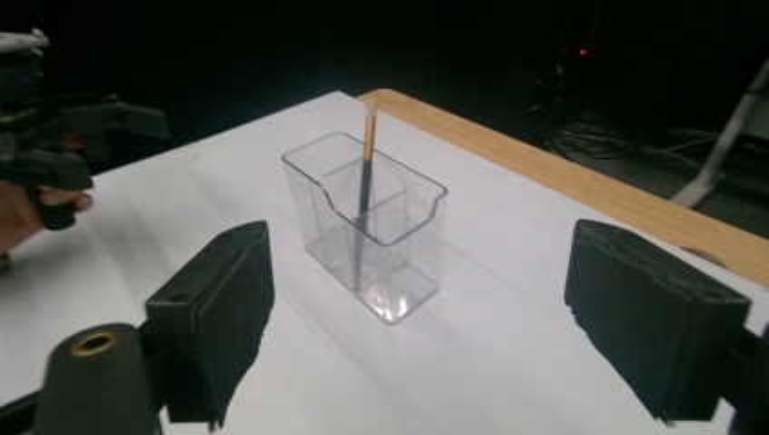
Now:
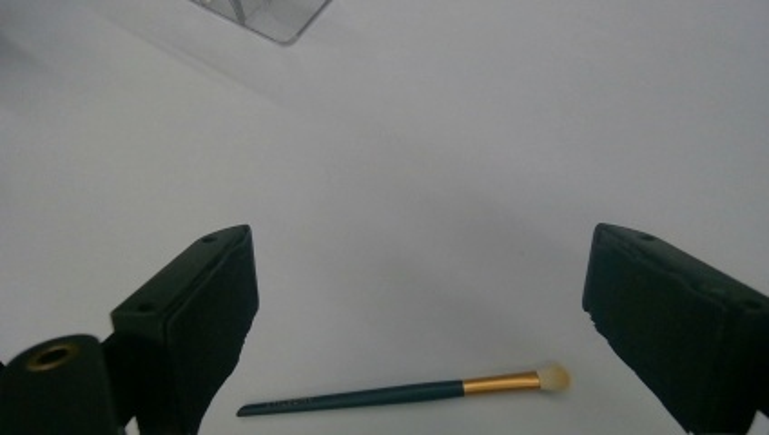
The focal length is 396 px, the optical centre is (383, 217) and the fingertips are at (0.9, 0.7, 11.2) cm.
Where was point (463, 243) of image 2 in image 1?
out of view
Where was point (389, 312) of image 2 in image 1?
out of view
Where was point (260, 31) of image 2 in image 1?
[372, 307]
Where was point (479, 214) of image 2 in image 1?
out of view
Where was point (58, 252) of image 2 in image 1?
out of view
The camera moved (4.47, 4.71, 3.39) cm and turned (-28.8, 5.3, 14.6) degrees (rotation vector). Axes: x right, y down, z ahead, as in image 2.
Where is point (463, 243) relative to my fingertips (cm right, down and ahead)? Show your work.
In image 1: out of view, so can't triangulate
Estimated depth: about 21.0 cm
Right of the camera = (x - centre x) * depth / focal length = (463 - 383) * 21.0 / 396 = 4.2 cm
Down from the camera = (y - centre y) * depth / focal length = (243 - 217) * 21.0 / 396 = 1.4 cm
From the fingertips = (right, down, depth) - fingertips = (4.2, 1.4, 21.0) - (0.9, 0.7, 11.2) = (3.3, 0.7, 9.8) cm
Between the fingers? no
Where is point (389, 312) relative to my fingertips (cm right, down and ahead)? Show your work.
In image 1: out of view, so can't triangulate
Estimated depth: about 20.2 cm
Right of the camera = (x - centre x) * depth / focal length = (389 - 383) * 20.2 / 396 = 0.3 cm
Down from the camera = (y - centre y) * depth / focal length = (312 - 217) * 20.2 / 396 = 4.8 cm
From the fingertips = (right, down, depth) - fingertips = (0.3, 4.8, 20.2) - (0.9, 0.7, 11.2) = (-0.6, 4.1, 9.0) cm
Between the fingers? no
